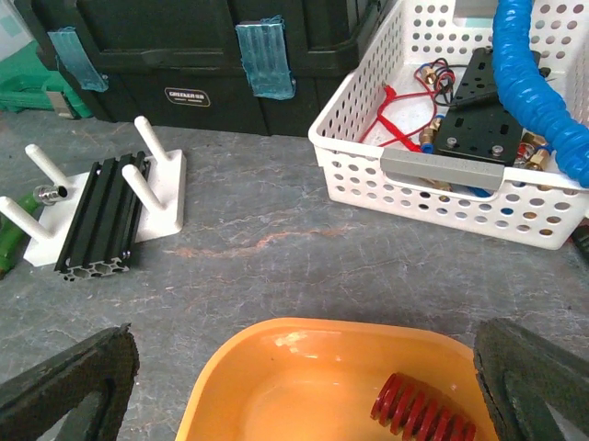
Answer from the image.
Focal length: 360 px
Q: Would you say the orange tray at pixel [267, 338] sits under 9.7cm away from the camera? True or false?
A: False
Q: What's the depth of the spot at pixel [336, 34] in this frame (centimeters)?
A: 30.0cm
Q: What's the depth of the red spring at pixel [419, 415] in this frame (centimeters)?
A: 19.4cm
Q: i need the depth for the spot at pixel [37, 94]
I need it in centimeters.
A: 53.3cm
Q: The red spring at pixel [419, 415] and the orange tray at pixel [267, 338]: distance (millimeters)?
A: 93mm
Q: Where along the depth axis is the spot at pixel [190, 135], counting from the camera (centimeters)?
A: 45.5cm
